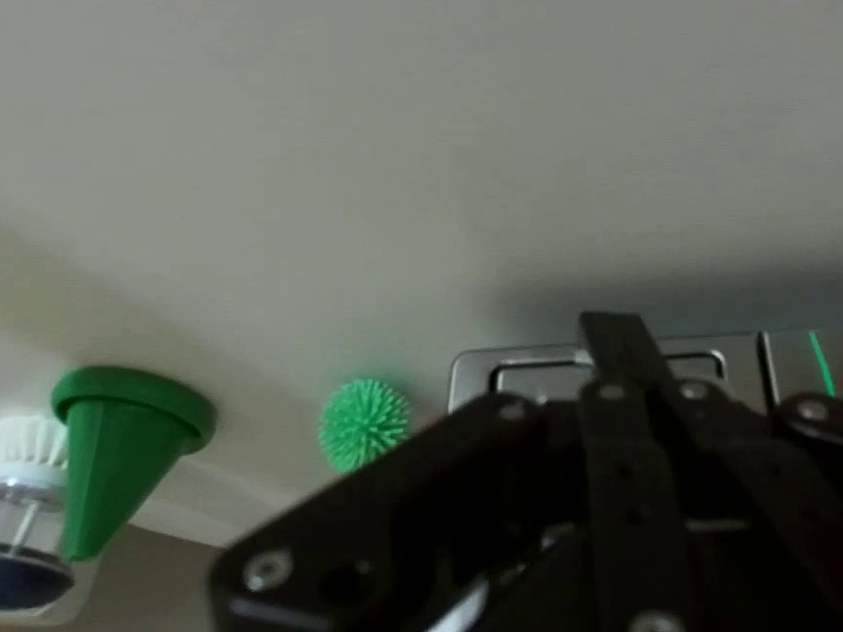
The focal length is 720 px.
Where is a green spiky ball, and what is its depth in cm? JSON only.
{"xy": [365, 422], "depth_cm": 27.9}
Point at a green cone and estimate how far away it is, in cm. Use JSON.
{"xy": [121, 456], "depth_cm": 30.2}
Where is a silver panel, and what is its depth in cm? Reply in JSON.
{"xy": [485, 369], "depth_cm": 21.6}
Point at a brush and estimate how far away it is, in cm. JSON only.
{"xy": [18, 514], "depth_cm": 33.3}
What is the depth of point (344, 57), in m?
0.17
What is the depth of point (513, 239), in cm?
21.4
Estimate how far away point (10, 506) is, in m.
0.34
